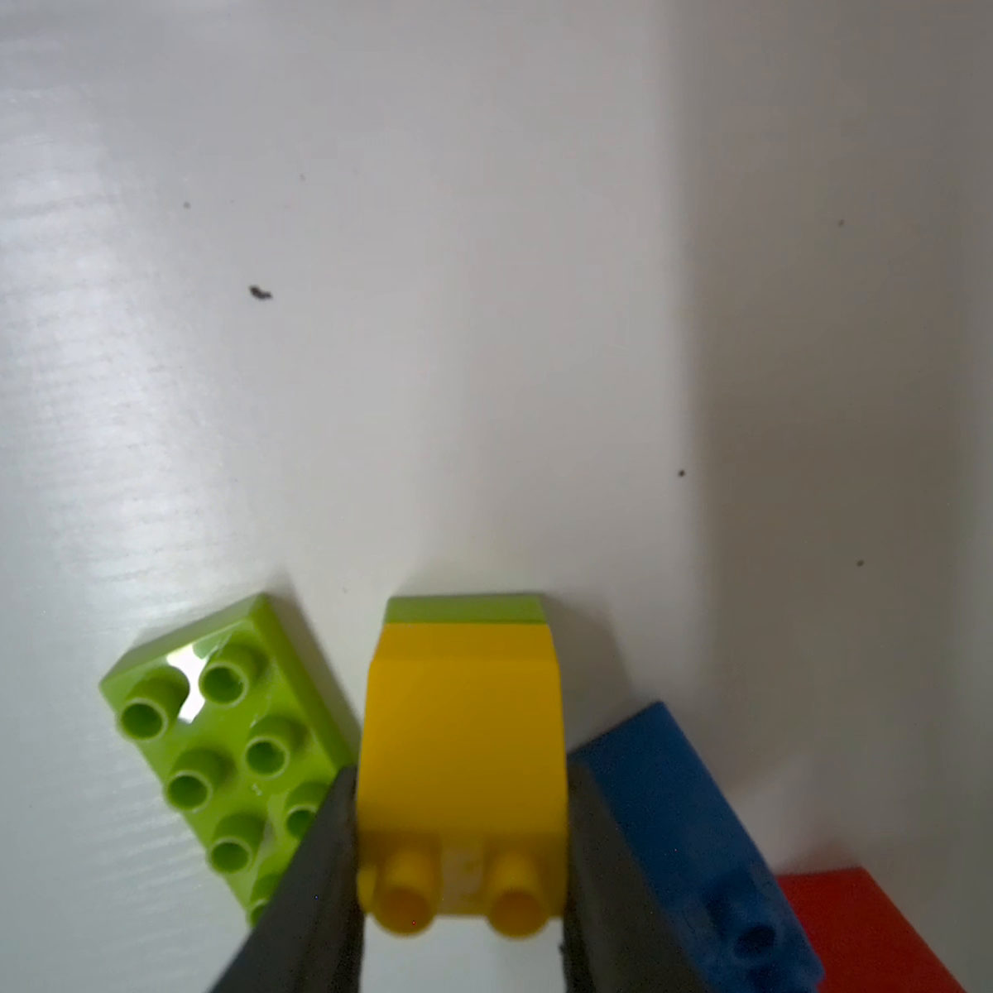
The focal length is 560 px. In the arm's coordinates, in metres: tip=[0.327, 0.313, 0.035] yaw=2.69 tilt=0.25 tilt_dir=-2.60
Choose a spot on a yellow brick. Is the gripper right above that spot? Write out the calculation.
Yellow brick: pixel (462, 825)
Spot straight below the gripper: (477, 812)
Gap right in the picture: about -0.004 m
Gap up in the picture: about 0.008 m (measured in the arm's xy plane; from this camera angle, the point appears below the landing spot)
Picture right, in the arm's axes = (cos(yaw), sin(yaw)) = (cos(2.69), sin(2.69)) = (-0.900, 0.436)
Picture up, in the arm's axes = (-sin(yaw), cos(yaw)) = (-0.436, -0.900)
Move = gap right * picture right + gap up * picture up = -0.004 * (-0.900, 0.436) + 0.008 * (-0.436, -0.900) = (0.000, -0.009) m
New position = tip + move = (0.327, 0.313) + (0.000, -0.009) = (0.327, 0.304) m
Distance to move = sqrt(0.000^2 + (-0.009)^2) = 0.009 m
Lined up (within 0.02 m)? 0.009 < 0.02, so yes
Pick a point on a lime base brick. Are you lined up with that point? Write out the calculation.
Lime base brick: pixel (214, 701)
Spot straight below the gripper: (477, 812)
Gap right in the picture: about -0.045 m
Gap up in the picture: about 0.014 m
Picture right, in the arm's axes = (cos(yaw), sin(yaw)) = (cos(2.69), sin(2.69)) = (-0.900, 0.436)
Picture up, in the arm's axes = (-sin(yaw), cos(yaw)) = (-0.436, -0.900)
Move = gap right * picture right + gap up * picture up = -0.045 * (-0.900, 0.436) + 0.014 * (-0.436, -0.900) = (0.034, -0.032) m
New position = tip + move = (0.327, 0.313) + (0.034, -0.032) = (0.361, 0.281) m
Distance to move = sqrt(0.034^2 + (-0.032)^2) = 0.047 m
Lined up (within 0.02 m)? 0.047 >= 0.02, so no
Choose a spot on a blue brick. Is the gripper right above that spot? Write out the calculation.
Blue brick: pixel (721, 901)
Spot straight below the gripper: (477, 812)
Gap right in the picture: about 0.040 m
Gap up in the picture: about -0.014 m
Picture right, in the arm's axes = (cos(yaw), sin(yaw)) = (cos(2.69), sin(2.69)) = (-0.900, 0.436)
Picture up, in the arm's axes = (-sin(yaw), cos(yaw)) = (-0.436, -0.900)
Move = gap right * picture right + gap up * picture up = 0.040 * (-0.900, 0.436) + (-0.014) * (-0.436, -0.900) = (-0.030, 0.030) m
New position = tip + move = (0.327, 0.313) + (-0.030, 0.030) = (0.297, 0.343) m
Distance to move = sqrt((-0.030)^2 + 0.030^2) = 0.042 m
Lined up (within 0.02 m)? 0.042 >= 0.02, so no
